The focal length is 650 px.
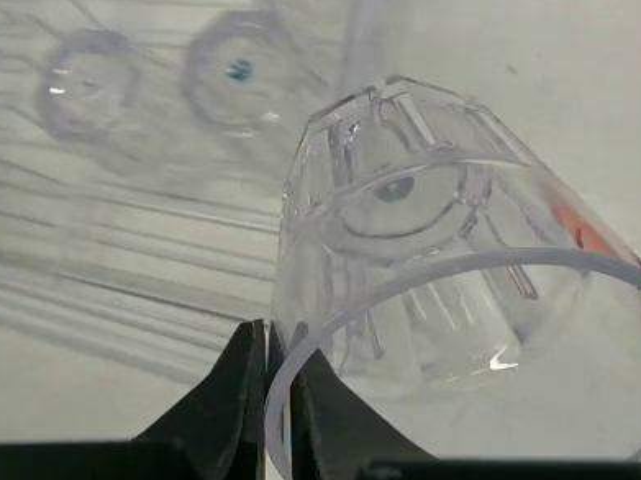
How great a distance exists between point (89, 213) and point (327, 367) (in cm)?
39.2

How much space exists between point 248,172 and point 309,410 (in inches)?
13.51

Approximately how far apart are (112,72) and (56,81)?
0.036m

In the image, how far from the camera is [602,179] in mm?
358

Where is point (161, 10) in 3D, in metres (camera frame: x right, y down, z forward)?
(-0.116, -0.168, 0.464)

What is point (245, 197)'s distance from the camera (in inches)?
16.71

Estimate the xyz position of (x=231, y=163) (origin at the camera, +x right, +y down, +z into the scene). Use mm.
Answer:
(-60, -52, 432)

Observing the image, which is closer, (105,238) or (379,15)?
(379,15)

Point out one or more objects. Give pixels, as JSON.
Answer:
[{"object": "clear glass", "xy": [466, 256]}]

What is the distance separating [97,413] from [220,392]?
38.4 cm

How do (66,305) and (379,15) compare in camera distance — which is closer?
(379,15)

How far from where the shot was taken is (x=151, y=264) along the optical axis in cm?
44.3

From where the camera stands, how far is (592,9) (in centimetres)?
36.9

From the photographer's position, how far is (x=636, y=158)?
0.354 metres

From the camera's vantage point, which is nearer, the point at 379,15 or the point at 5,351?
the point at 379,15

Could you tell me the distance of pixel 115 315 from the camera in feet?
1.467

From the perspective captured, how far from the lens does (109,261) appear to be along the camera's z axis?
1.491 feet

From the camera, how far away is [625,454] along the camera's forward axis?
13.38 inches
